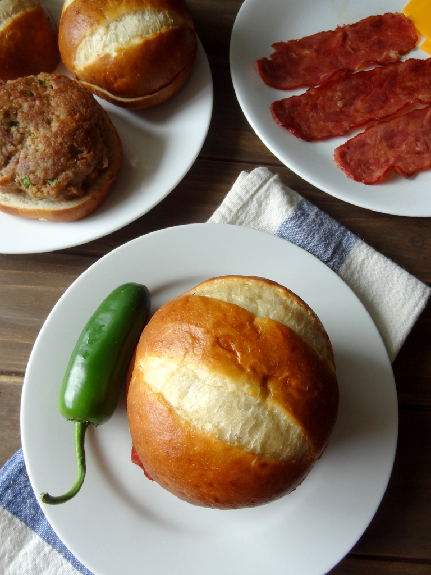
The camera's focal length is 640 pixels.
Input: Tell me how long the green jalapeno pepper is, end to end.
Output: About 122 mm
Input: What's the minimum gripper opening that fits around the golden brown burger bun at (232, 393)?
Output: About 105 mm
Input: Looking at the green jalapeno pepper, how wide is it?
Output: About 29 mm
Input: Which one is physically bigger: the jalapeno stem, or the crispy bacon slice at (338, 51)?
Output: The crispy bacon slice
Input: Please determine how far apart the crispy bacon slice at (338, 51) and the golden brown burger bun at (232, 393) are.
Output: About 263 mm
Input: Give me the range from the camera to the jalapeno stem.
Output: About 314 mm
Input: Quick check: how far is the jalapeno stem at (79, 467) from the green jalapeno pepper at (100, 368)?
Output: About 50 mm
